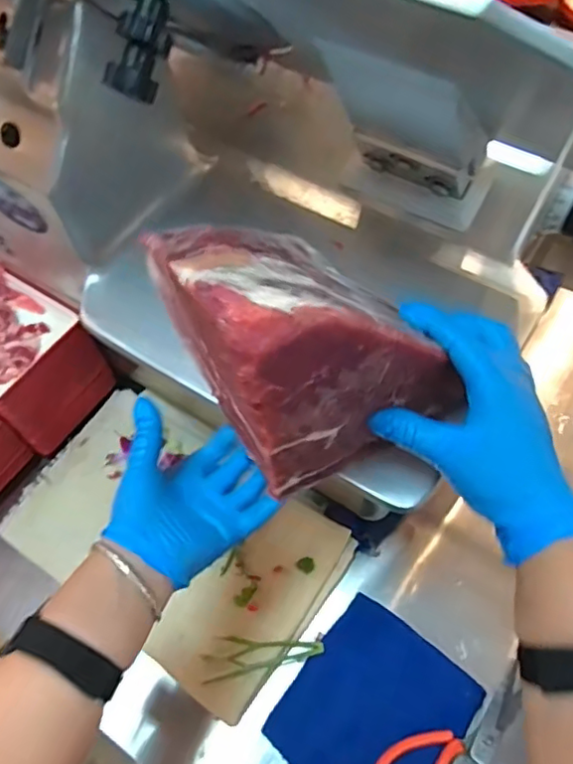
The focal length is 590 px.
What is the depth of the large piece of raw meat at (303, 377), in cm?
36.1
